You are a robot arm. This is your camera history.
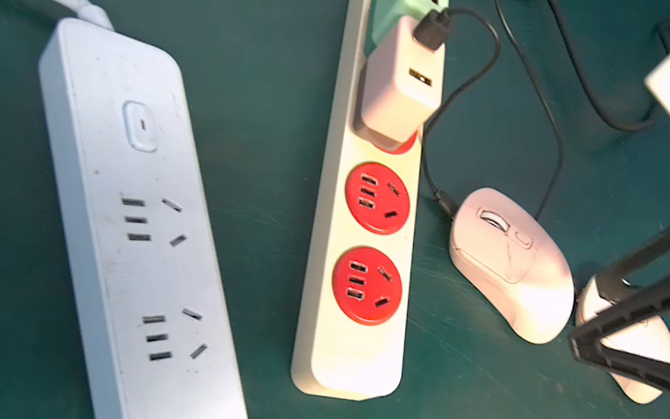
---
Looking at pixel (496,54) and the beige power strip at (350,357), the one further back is pixel (496,54).
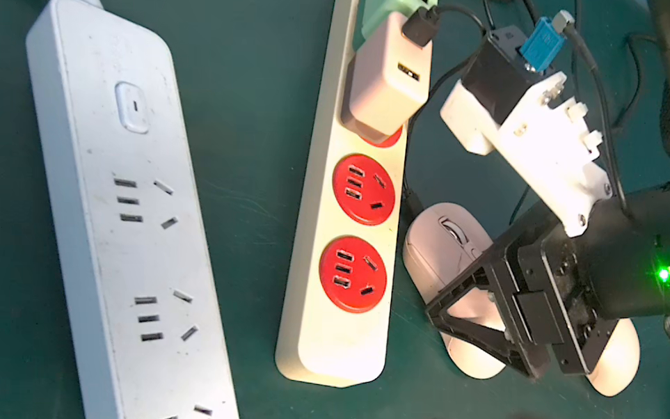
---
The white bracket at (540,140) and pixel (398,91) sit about 70mm from each other.
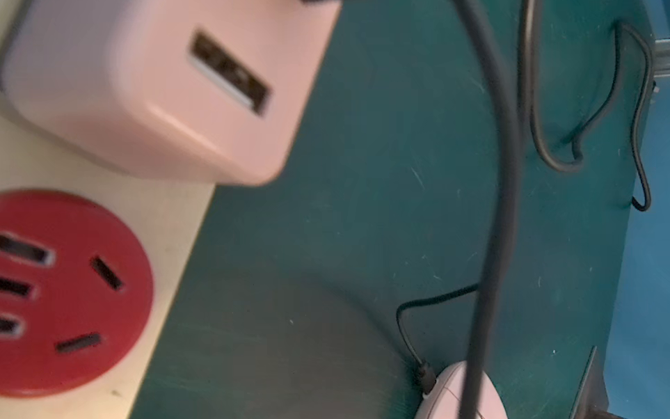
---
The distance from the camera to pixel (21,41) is 91mm.
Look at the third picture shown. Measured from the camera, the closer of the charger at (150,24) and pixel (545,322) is the charger at (150,24).
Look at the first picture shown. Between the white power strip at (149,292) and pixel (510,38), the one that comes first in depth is the white power strip at (149,292).
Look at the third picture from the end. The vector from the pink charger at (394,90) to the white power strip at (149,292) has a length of 122mm.
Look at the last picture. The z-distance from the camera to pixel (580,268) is 408mm.
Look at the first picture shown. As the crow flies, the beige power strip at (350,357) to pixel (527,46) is 290mm.
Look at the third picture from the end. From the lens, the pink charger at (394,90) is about 211mm away.
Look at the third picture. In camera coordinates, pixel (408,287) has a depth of 223mm.
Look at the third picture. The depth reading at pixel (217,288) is 158mm.
